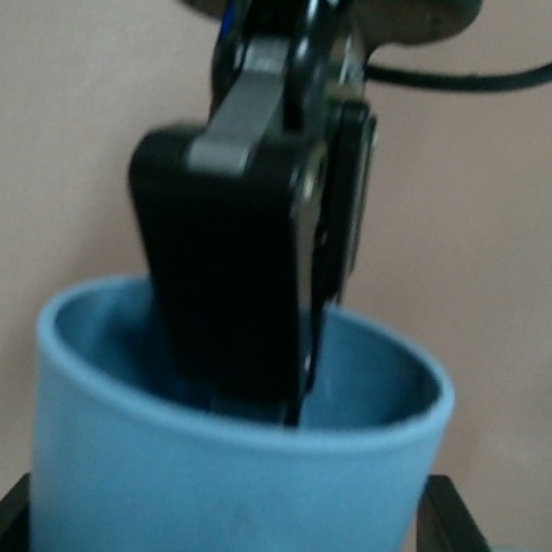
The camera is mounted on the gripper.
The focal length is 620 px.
How far is the cup located at column 226, row 528 from where the fingertips are, in metres?

0.066 m.

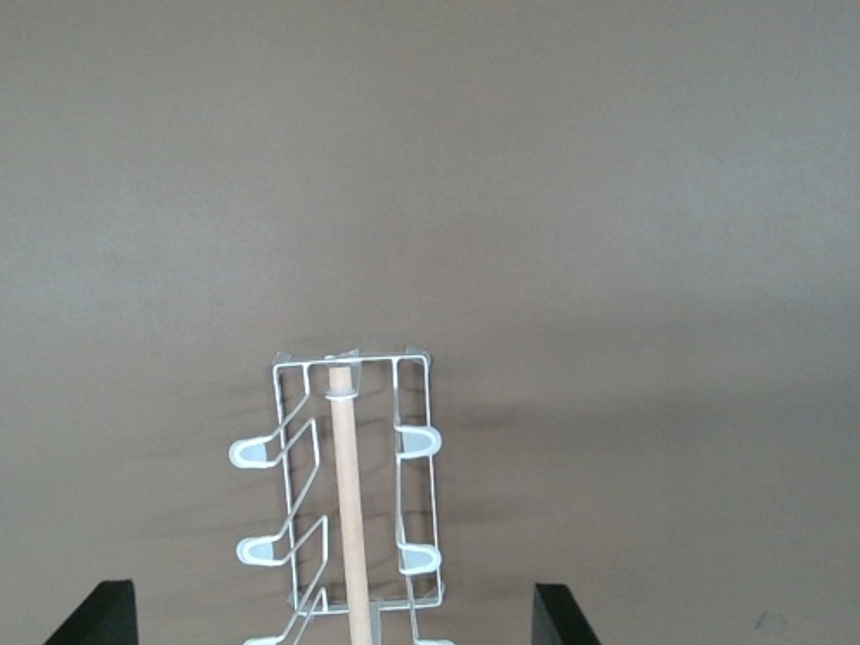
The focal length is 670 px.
How far is the cup holder located at column 418, row 559 from where the fingertips are, in metres?

0.288 m.

